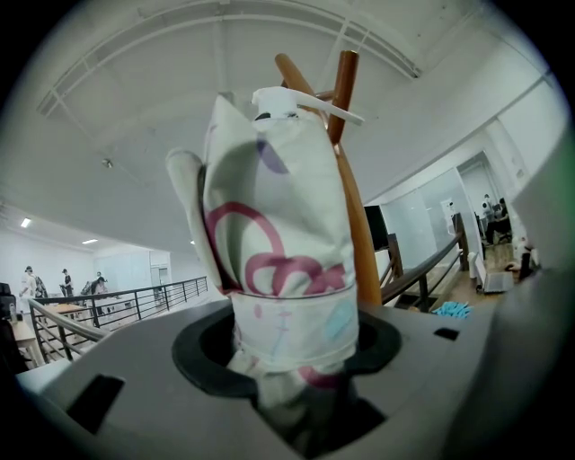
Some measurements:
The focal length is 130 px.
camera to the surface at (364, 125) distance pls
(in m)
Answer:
2.426 metres.
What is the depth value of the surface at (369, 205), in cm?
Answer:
407.3 centimetres.
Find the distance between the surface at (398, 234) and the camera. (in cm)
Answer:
397.7 centimetres.
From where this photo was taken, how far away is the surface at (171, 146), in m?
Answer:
1.864 metres.
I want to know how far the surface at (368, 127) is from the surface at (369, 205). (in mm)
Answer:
2451 millimetres.
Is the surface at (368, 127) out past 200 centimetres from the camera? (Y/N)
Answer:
Y.
